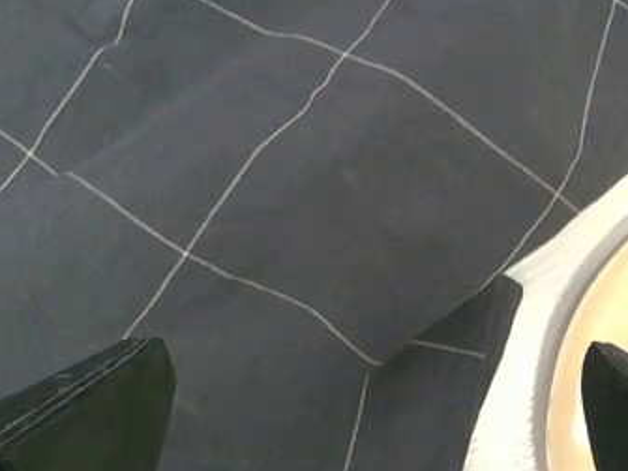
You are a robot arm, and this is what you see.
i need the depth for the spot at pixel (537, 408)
28.4 cm
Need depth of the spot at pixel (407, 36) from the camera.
26.5 cm
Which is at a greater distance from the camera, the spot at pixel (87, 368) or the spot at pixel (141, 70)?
the spot at pixel (141, 70)
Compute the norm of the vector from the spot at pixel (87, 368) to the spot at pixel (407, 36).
18.4 cm
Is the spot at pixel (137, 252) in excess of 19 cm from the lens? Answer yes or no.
yes
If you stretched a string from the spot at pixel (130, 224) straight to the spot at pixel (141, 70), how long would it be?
6.5 cm
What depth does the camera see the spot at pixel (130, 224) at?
27.9 cm
